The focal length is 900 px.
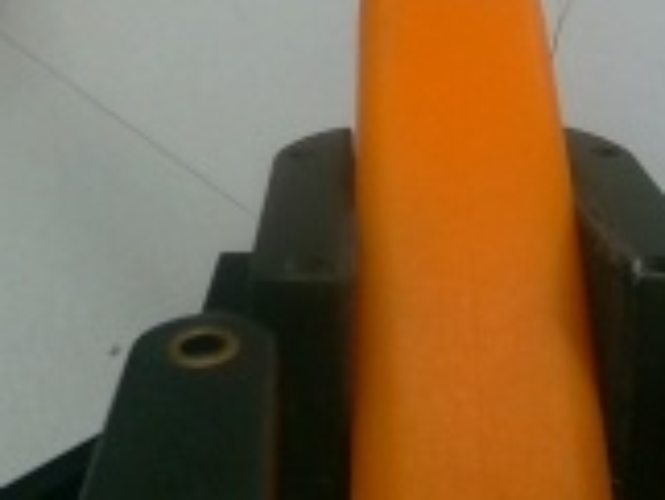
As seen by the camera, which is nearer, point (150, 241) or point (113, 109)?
point (150, 241)

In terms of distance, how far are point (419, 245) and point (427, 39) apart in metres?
0.027

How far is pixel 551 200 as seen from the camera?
0.087 metres

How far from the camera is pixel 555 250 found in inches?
3.34

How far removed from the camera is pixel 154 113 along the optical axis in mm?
253

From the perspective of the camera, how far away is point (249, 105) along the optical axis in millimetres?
251

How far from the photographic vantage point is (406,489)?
75mm

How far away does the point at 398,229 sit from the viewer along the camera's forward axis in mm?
87

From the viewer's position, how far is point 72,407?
205 millimetres

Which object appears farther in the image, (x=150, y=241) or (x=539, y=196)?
(x=150, y=241)

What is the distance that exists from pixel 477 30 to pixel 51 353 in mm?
148

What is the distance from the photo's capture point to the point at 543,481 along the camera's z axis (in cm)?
7.4

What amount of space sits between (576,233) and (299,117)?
16.8 cm

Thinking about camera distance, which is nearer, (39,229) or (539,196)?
(539,196)

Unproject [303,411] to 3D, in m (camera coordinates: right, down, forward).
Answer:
(-0.002, 0.014, 0.080)

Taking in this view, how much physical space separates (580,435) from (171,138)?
0.618ft

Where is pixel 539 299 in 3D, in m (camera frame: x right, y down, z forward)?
(0.019, 0.004, 0.082)

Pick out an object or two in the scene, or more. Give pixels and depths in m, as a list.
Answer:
- orange handle (464, 109): 0.093 m
